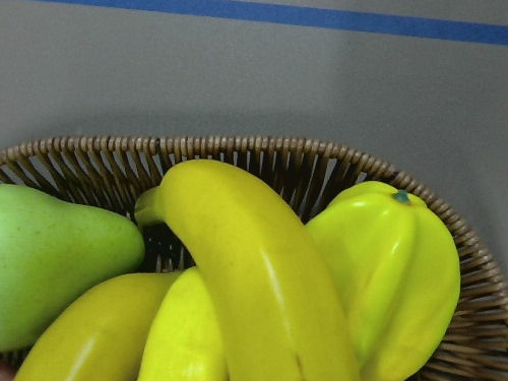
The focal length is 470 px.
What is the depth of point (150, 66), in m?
0.258
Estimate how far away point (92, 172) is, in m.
0.226
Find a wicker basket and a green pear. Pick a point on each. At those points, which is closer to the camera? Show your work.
Wicker basket: at (479, 377), depth ≈ 21.2 cm
Green pear: at (20, 250), depth ≈ 18.3 cm
Depths: 18.3 < 21.2
Answer: green pear
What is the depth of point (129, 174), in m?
0.225
